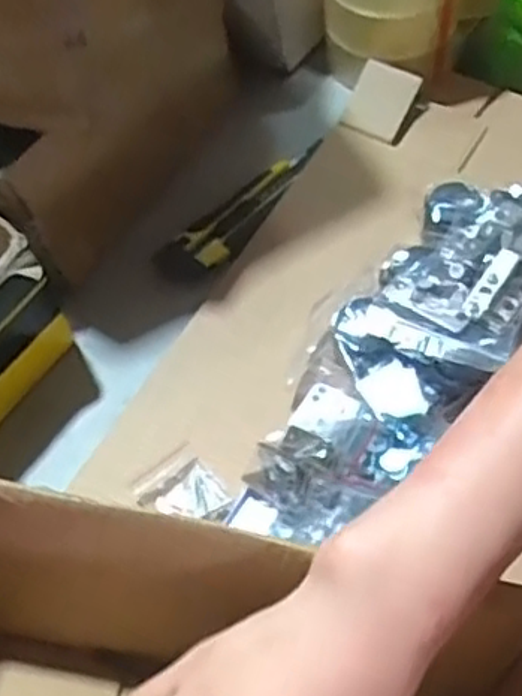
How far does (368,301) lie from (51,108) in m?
0.24

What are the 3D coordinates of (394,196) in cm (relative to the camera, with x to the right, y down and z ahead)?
(10.5, -11.8, 69.0)

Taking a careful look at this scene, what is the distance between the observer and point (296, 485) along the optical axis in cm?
50.9

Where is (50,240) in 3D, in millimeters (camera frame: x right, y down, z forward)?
(-153, -77, 645)

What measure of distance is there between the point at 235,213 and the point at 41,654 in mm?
390

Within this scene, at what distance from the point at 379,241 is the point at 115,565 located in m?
0.37

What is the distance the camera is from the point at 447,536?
0.33 m

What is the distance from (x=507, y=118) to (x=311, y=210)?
7.85 inches

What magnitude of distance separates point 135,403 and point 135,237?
0.14m

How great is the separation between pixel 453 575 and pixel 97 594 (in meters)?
0.17

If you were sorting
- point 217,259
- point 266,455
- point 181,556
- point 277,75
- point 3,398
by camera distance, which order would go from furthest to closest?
1. point 277,75
2. point 217,259
3. point 3,398
4. point 266,455
5. point 181,556

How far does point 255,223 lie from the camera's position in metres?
0.69

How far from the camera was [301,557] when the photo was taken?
1.194ft

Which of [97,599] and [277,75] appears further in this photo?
[277,75]

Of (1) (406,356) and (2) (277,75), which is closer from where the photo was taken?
(1) (406,356)

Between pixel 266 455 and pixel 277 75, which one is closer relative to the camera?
pixel 266 455

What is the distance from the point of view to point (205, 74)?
729mm

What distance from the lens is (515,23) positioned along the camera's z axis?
0.74 m

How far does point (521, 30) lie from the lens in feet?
2.48

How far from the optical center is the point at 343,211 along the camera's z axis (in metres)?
0.69

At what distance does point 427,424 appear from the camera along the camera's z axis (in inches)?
21.75

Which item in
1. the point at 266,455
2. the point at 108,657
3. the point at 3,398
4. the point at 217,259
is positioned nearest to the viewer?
the point at 108,657

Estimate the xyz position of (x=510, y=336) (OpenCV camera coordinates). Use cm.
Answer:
(16.5, -0.7, 56.9)
